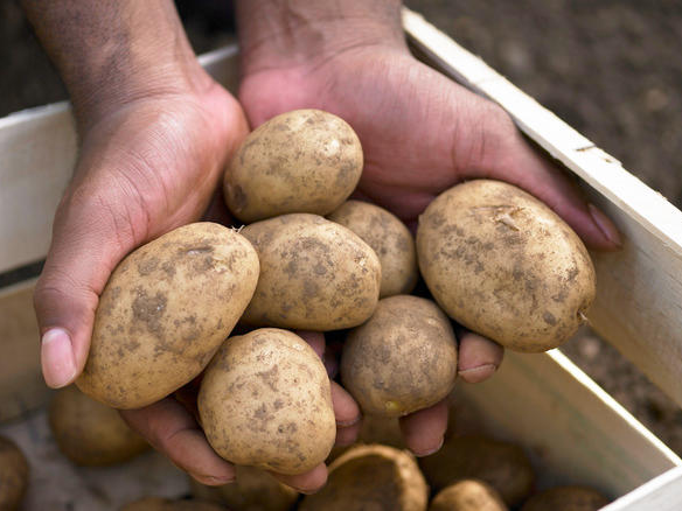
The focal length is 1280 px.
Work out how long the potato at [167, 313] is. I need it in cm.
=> 8.0
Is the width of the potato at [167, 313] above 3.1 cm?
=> yes
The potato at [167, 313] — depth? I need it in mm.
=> 472
